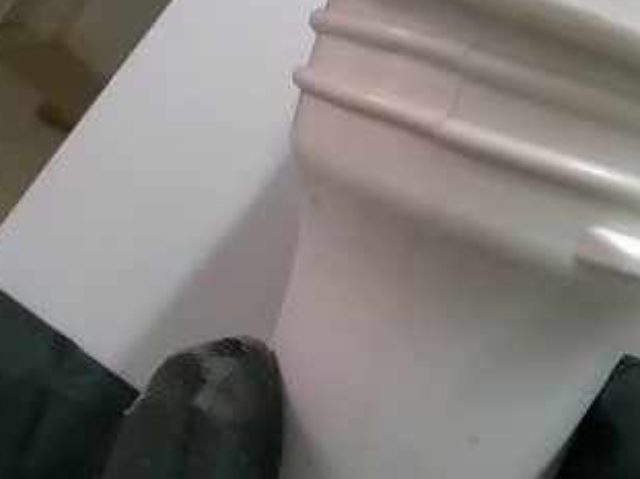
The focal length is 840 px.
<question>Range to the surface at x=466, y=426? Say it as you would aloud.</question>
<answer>eight centimetres</answer>
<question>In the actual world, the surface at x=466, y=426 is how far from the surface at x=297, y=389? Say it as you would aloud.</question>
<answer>two centimetres</answer>
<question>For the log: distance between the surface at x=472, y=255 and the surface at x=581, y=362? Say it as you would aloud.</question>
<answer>two centimetres</answer>
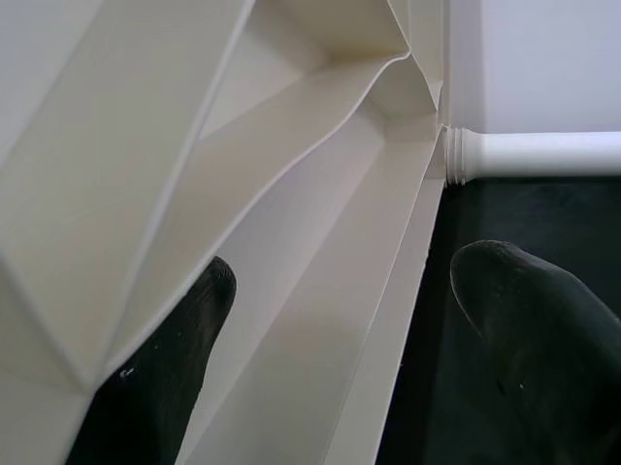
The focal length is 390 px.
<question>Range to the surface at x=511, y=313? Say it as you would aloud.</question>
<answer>eight centimetres</answer>
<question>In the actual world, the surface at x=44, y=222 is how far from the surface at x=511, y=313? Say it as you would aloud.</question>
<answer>eight centimetres</answer>
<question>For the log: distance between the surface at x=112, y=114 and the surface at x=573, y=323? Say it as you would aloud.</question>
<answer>eight centimetres</answer>
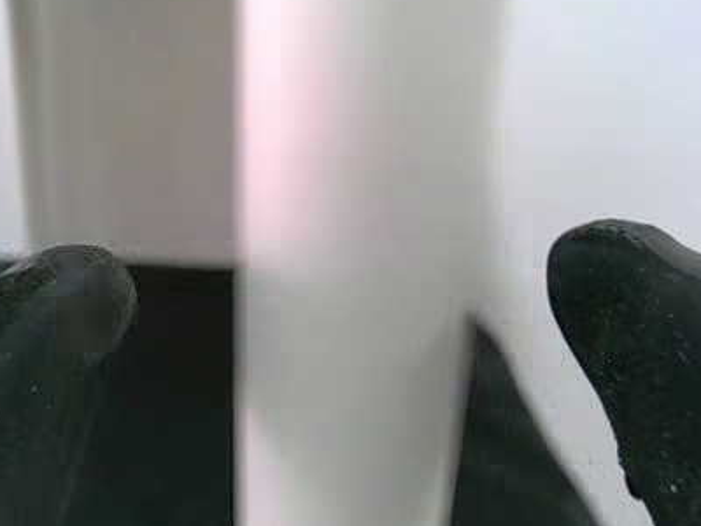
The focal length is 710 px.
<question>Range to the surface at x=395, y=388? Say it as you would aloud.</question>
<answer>eleven centimetres</answer>
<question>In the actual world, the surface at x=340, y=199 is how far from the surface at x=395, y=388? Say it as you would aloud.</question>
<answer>three centimetres</answer>
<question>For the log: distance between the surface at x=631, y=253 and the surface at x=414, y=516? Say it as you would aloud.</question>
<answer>six centimetres</answer>
